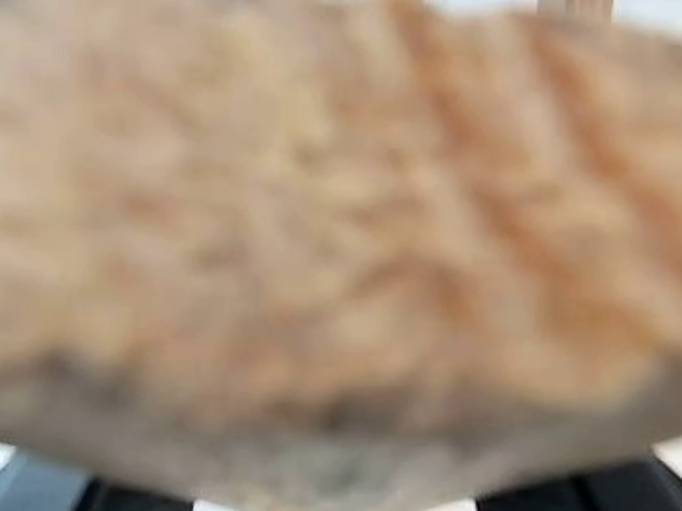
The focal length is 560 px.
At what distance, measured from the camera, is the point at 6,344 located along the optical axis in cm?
4.3

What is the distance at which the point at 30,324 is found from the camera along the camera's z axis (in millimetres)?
44

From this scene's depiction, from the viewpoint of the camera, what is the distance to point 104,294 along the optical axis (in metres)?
0.046

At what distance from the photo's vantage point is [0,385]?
44 mm
